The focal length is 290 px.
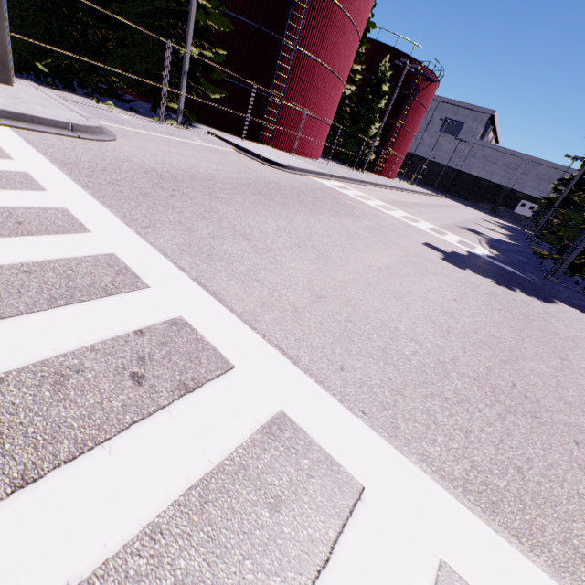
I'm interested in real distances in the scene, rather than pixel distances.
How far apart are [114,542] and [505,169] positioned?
236ft

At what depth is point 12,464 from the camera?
1580 millimetres

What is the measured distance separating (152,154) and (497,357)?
9.65m

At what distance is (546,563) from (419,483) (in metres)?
0.94

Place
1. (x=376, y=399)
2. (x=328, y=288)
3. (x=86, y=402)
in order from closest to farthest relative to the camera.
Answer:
1. (x=86, y=402)
2. (x=376, y=399)
3. (x=328, y=288)

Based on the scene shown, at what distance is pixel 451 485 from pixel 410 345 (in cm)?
193

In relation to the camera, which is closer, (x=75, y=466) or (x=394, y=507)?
(x=75, y=466)

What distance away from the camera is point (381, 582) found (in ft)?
5.48

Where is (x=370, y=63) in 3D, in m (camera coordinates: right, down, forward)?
(8.63, -25.27, 32.28)

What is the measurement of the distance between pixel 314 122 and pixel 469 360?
23541 mm

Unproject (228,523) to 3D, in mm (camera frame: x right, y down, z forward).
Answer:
(-368, 1319, 1672)

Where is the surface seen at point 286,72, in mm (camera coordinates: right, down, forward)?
(-392, -14491, 19281)

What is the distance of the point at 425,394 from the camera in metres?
3.24

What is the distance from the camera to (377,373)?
3.28 meters

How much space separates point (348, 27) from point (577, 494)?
2700cm

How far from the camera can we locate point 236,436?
6.97 ft

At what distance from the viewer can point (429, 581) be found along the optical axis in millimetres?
1750

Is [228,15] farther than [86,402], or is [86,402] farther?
[228,15]

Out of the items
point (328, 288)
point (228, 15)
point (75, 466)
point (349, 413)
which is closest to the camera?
point (75, 466)

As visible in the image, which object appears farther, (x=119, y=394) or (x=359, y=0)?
(x=359, y=0)

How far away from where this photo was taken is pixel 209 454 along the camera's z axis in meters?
1.96

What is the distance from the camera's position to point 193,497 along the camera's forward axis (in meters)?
1.72

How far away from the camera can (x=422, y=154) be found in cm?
6259
